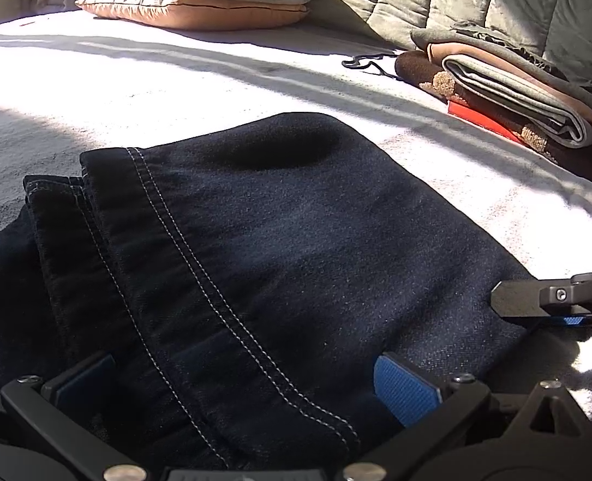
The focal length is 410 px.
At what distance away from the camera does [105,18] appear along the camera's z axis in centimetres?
100.7

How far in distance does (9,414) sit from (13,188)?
0.249 metres

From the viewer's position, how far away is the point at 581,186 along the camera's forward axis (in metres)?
0.444

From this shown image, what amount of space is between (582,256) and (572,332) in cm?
13.2

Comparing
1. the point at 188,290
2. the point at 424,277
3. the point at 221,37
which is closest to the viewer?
the point at 188,290

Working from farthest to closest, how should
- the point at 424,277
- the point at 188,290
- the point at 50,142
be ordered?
the point at 50,142 > the point at 424,277 > the point at 188,290

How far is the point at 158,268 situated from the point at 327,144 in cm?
15.9

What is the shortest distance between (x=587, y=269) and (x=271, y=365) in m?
0.299

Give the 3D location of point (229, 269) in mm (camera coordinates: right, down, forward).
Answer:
(-31, 13, 187)

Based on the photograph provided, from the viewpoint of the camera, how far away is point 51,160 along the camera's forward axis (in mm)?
289

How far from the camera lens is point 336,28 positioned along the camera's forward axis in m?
0.942

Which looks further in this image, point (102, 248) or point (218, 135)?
point (218, 135)

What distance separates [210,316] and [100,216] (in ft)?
0.274

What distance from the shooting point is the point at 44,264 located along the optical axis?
16.4cm

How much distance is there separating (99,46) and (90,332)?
71.9cm

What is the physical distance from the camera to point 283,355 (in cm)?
15.4

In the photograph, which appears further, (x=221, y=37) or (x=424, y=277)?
(x=221, y=37)

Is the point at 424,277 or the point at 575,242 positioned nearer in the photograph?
the point at 424,277

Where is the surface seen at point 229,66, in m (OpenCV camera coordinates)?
(-0.094, -0.262, 0.566)

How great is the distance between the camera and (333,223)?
0.752ft

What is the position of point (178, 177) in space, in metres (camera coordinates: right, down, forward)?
(-0.068, -0.038, 0.230)

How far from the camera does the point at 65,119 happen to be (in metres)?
0.359

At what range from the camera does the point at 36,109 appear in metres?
0.373
